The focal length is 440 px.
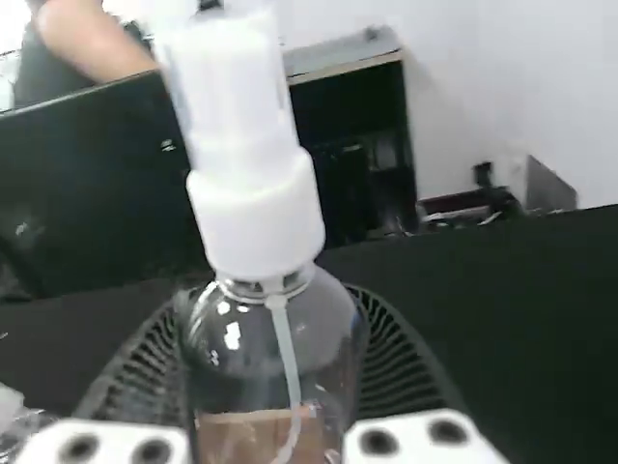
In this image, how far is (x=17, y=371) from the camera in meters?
0.390

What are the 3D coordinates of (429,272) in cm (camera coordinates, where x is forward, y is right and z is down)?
(37.3, 10.8, 3.8)

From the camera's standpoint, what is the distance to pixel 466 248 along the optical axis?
0.385m

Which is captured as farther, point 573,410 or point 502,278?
point 502,278

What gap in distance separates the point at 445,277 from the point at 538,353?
0.320ft

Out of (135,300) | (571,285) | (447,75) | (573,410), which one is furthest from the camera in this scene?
(447,75)

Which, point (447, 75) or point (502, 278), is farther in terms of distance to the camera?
point (447, 75)

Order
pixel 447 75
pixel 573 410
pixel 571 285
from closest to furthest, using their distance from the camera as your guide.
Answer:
pixel 573 410, pixel 571 285, pixel 447 75

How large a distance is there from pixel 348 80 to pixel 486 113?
22.25 inches

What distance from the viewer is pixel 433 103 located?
6.005 ft

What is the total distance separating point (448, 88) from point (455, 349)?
1.663 m

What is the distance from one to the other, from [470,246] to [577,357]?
0.442ft

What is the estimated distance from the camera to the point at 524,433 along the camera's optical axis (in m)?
0.236

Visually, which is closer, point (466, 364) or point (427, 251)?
point (466, 364)

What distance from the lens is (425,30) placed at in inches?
67.49

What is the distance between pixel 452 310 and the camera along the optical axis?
0.328 meters

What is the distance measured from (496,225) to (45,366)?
420mm

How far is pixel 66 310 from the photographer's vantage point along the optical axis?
459 mm

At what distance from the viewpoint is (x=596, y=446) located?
0.723 ft

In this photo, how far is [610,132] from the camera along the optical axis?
906 millimetres

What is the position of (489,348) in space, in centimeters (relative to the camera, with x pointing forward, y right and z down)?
(29.0, 12.3, 8.0)

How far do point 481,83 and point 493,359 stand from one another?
160.2 centimetres

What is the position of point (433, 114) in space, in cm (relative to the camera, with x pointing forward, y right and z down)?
(185.2, 54.9, -47.8)
